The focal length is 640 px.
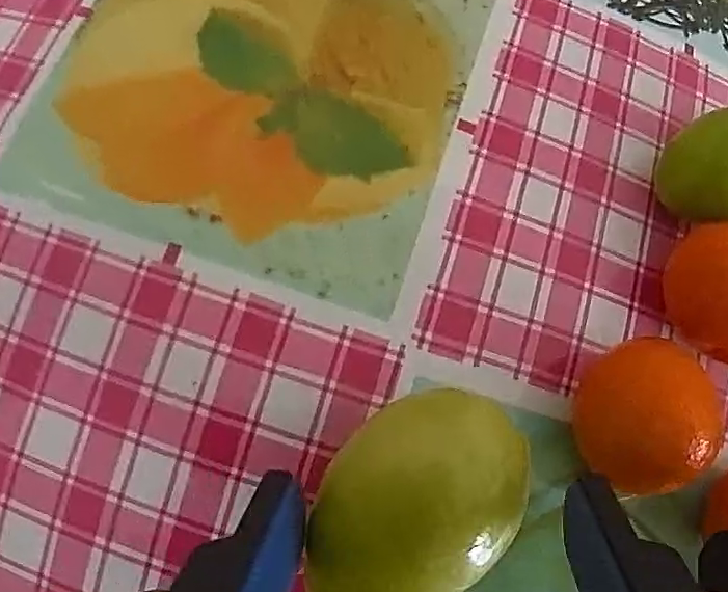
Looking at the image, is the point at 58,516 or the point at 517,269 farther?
the point at 517,269

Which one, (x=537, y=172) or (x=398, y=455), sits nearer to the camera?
(x=398, y=455)

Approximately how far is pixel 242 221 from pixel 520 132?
8.0 centimetres

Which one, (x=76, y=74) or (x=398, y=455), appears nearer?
(x=398, y=455)

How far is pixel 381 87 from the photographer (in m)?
0.168

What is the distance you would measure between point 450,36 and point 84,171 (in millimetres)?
109

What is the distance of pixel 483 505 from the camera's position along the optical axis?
0.369 ft

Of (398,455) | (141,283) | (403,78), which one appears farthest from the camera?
(403,78)

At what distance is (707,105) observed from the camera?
0.595 ft

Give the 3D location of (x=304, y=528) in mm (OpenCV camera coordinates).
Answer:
(-12, 45, 119)

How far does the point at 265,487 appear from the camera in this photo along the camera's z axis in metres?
0.112

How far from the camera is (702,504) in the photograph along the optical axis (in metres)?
0.151

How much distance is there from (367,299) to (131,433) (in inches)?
2.56

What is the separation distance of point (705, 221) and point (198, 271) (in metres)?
0.133

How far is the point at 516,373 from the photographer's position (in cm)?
15.4

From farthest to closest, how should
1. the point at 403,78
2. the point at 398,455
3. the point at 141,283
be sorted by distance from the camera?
the point at 403,78 → the point at 141,283 → the point at 398,455

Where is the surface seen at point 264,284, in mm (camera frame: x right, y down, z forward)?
(-24, -3, 152)

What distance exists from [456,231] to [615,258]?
1.80 inches

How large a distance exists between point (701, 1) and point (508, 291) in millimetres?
143

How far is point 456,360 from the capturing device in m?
0.153

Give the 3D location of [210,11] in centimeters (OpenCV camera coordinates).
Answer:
(-4.6, -8.2, 16.8)

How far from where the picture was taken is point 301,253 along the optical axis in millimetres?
155

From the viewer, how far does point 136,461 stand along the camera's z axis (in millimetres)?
139
